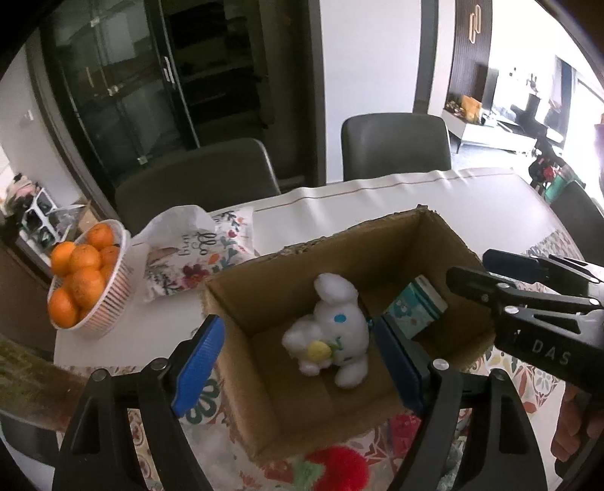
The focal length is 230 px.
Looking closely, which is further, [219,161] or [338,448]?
[219,161]

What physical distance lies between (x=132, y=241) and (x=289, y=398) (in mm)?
453

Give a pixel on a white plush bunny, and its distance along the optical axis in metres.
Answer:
(332, 332), 0.227 metres

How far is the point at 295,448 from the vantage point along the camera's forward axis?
112mm

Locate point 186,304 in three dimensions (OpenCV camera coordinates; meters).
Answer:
(-0.180, 0.076, 0.335)

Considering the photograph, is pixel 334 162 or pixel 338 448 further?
pixel 334 162

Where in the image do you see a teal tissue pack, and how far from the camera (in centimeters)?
(415, 310), 23.6 centimeters

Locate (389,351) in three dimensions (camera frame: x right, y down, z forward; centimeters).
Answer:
(4.0, 4.2, 9.2)

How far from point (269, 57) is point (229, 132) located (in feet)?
4.68

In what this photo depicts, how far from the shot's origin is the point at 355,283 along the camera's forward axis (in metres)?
0.28

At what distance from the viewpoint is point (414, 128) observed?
0.50 metres

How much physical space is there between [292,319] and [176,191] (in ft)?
1.16

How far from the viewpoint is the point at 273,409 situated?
227 millimetres

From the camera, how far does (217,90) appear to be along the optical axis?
2181 mm

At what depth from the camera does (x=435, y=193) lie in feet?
1.48

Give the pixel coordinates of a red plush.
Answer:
(336,472)

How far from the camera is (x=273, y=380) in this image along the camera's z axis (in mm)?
257

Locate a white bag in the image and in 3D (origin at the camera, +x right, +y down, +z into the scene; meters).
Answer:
(193, 257), at (-0.156, 0.001, 0.317)

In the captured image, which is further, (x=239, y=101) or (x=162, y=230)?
(x=239, y=101)

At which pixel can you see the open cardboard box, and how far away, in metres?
(264, 295), 0.225 metres

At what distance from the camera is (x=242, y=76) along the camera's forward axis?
83.38 inches

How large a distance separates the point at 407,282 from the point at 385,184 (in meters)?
0.27
